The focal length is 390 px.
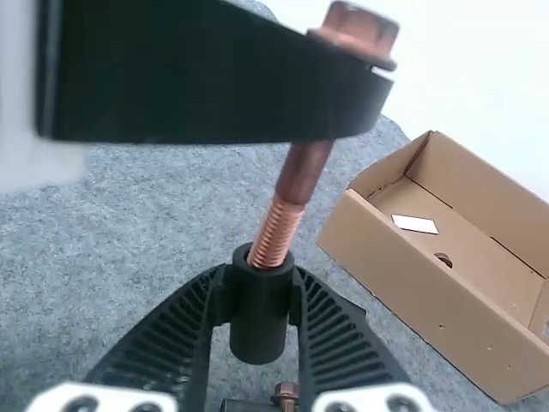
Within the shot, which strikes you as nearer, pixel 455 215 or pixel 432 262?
pixel 432 262

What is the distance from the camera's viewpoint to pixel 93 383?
0.071 m

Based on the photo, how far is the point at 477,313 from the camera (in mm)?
266

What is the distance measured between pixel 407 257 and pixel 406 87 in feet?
1.042

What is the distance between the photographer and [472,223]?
43.3 cm

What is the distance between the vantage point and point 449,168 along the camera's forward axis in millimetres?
425

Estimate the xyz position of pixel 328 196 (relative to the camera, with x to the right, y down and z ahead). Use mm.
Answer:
(46, -11, 392)

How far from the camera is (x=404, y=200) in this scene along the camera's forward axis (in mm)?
424

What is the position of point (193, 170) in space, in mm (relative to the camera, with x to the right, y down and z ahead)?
(-82, -33, 356)

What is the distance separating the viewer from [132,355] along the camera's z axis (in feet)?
0.266

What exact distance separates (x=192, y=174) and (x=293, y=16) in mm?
416

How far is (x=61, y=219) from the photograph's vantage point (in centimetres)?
28.2

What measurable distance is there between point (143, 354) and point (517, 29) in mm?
479

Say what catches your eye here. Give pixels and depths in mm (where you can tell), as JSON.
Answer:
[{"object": "smooth matt black sleeve", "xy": [257, 313], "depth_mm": 120}, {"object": "coppery metal bolt", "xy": [291, 199]}]

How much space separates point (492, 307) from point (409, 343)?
0.236 ft

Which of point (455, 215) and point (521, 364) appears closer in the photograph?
point (521, 364)

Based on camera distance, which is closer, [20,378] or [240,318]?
[240,318]

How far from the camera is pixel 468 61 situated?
0.452 meters
